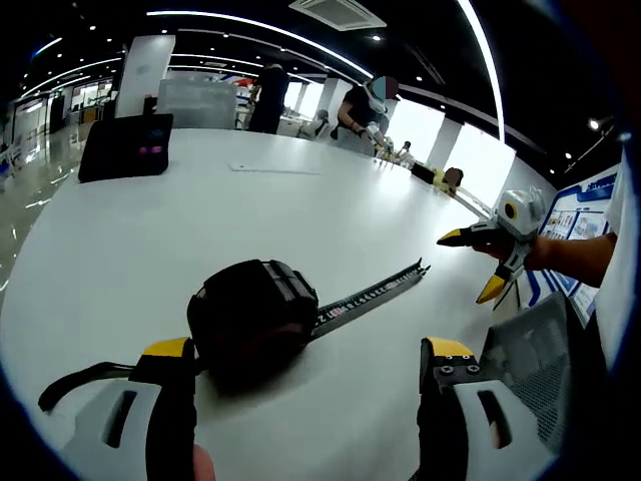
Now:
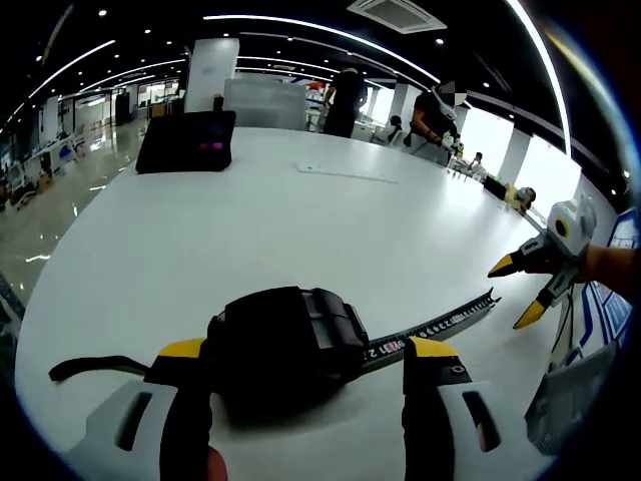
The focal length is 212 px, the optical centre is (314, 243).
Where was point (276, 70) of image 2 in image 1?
[207, 67]
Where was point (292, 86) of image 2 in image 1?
[223, 84]
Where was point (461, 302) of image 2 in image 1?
[393, 271]
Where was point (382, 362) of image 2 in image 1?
[330, 325]
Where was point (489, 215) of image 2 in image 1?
[418, 199]
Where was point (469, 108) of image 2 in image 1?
[399, 100]
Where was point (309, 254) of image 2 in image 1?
[252, 244]
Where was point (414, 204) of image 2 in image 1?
[342, 193]
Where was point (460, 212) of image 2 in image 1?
[390, 198]
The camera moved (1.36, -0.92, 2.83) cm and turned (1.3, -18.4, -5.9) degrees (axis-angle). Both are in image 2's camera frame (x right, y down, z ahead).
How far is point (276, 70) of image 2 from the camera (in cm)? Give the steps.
Match in image 1: (207, 67)
Lens distortion: too large to triangulate
Depth by eye ≈ 448.5 cm
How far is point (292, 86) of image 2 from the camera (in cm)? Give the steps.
Match in image 1: (223, 84)
Lens distortion: too large to triangulate
Depth by eye ≈ 98.0 cm
